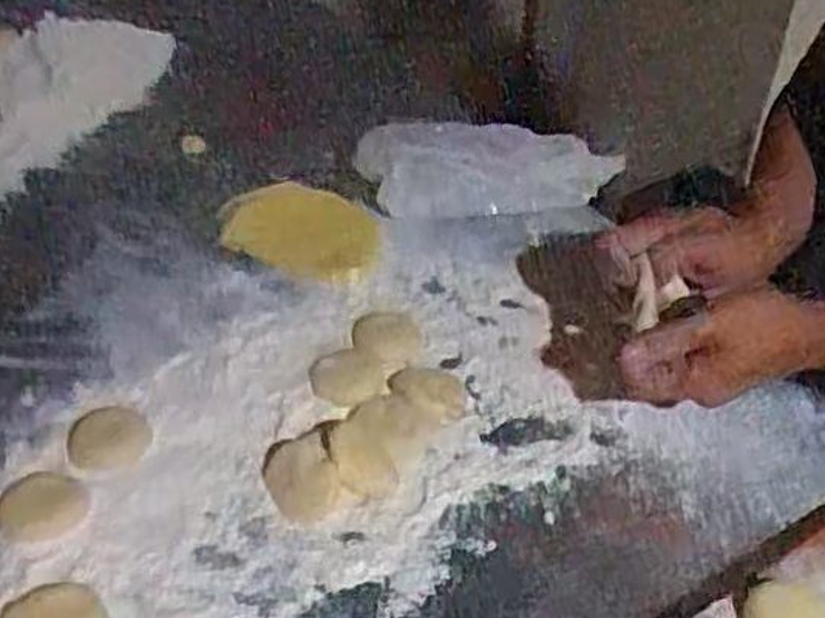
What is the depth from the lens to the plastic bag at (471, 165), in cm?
83.8
